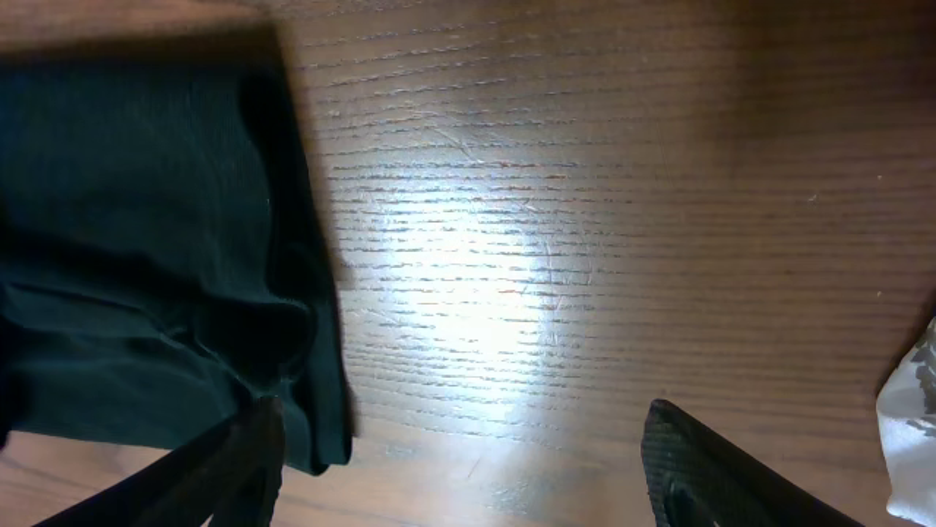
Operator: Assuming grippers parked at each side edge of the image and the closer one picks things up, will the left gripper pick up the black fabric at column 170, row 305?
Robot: yes
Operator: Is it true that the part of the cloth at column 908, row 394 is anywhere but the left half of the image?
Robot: yes
